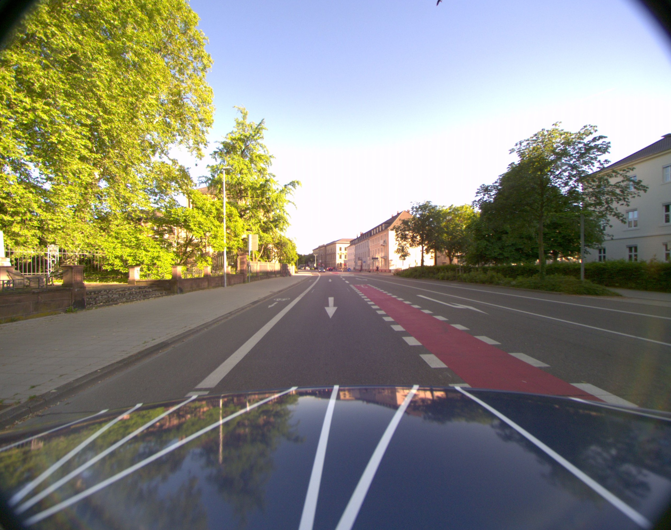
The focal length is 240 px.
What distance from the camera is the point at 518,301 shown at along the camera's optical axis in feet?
34.6

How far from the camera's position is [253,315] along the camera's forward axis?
27.5 feet

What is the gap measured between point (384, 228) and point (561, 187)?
53.9 meters

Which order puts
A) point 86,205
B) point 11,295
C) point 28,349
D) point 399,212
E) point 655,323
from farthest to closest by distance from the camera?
point 399,212 > point 86,205 > point 655,323 > point 11,295 > point 28,349

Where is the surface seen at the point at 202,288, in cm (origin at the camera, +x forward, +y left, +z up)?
(1452, 831, -131)

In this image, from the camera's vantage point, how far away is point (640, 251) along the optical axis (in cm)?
2633

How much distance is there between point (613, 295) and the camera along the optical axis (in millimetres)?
12110

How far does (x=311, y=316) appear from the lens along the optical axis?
7948 mm

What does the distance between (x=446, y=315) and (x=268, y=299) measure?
27.6ft

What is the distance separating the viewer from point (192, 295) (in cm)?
1265

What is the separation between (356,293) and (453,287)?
27.8 ft

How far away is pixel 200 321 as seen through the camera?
7.15 meters

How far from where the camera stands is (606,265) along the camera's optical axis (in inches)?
626

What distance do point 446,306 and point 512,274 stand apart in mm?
19339

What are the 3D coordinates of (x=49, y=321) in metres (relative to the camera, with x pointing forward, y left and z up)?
(6.80, 8.29, -1.54)

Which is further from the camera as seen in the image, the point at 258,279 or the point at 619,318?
the point at 258,279

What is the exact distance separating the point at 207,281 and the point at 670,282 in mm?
26633

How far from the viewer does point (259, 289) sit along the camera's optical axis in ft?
55.2

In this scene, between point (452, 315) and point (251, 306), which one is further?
point (251, 306)

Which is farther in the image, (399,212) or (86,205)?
(399,212)

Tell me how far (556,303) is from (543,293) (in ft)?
15.1

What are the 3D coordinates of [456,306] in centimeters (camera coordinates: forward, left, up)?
(913, -462, -152)

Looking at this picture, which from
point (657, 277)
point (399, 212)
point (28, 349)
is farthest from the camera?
point (399, 212)
